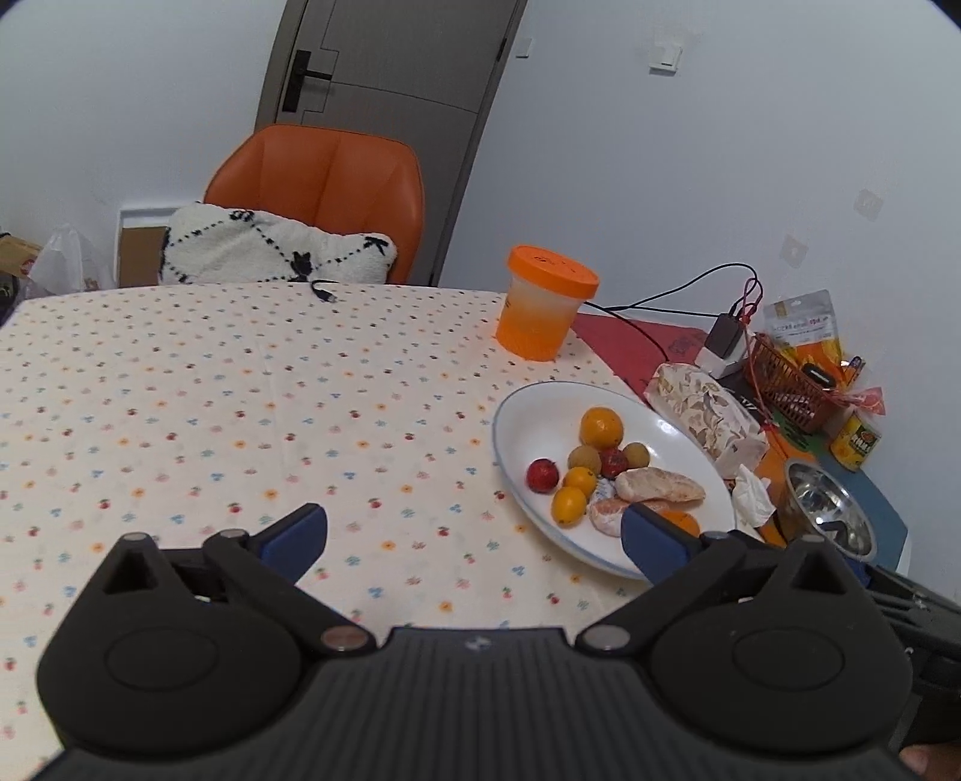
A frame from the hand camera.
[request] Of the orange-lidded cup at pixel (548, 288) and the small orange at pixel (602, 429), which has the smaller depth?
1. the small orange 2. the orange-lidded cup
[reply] 1
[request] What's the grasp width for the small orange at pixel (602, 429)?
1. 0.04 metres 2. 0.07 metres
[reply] 1
